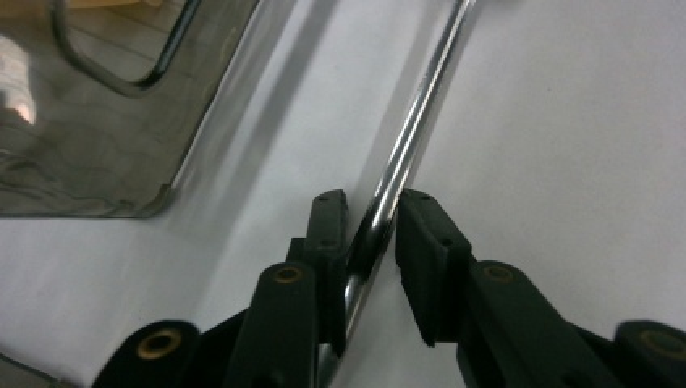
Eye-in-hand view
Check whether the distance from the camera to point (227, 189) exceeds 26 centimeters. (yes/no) No
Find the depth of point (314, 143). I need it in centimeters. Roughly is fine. Approximately 12 centimeters.
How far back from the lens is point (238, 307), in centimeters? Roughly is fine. Point (238, 307) sits about 11 centimeters away.
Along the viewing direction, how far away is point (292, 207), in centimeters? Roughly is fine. 11 centimeters, roughly.
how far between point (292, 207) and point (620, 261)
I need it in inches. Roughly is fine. It's about 4 inches.
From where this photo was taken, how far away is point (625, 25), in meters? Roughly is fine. I'd estimate 0.12 meters.
